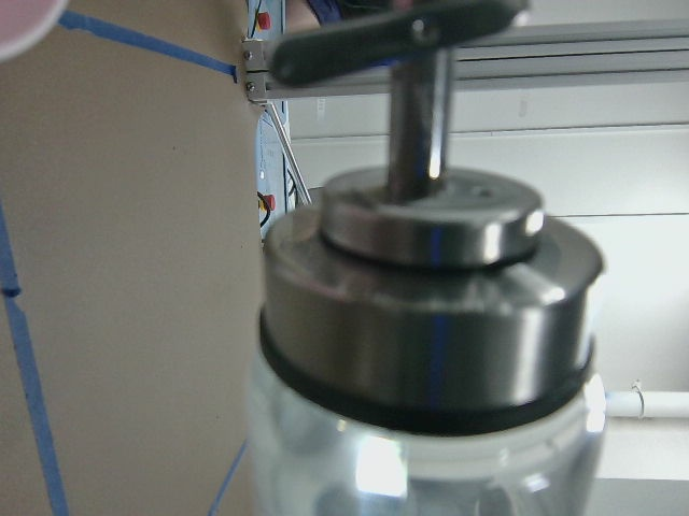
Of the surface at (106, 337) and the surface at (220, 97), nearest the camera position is the surface at (106, 337).
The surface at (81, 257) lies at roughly 27.4 cm from the camera.
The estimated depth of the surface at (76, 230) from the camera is 27.0 cm.
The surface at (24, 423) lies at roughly 23.0 cm from the camera.
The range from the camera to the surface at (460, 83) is 52.8 cm.
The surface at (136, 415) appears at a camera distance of 32.8 cm.
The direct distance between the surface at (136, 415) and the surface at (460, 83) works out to 43.7 cm.
